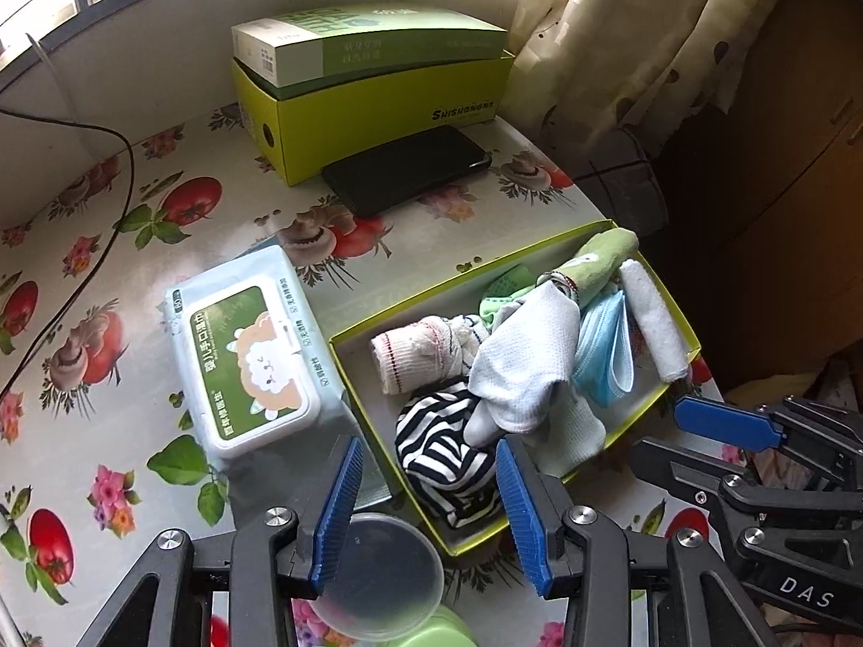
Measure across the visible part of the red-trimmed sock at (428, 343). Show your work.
Real size ≈ 4.1 cm
Endpoints: (421, 319), (441, 382)
Size in pixels = sqrt((441 - 421)^2 + (382 - 319)^2) = 66 px
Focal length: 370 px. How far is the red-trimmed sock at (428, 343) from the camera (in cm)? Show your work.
Distance = focal length * real size / size in pixels = 370 * 4.1 / 66 = 23.0 cm
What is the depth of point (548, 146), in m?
0.470
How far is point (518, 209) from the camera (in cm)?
34.2
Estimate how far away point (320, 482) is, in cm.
9.3
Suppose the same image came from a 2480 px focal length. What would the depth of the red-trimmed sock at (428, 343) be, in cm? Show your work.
Distance = focal length * real size / size in pixels = 2480 * 4.1 / 66 = 154.1 cm
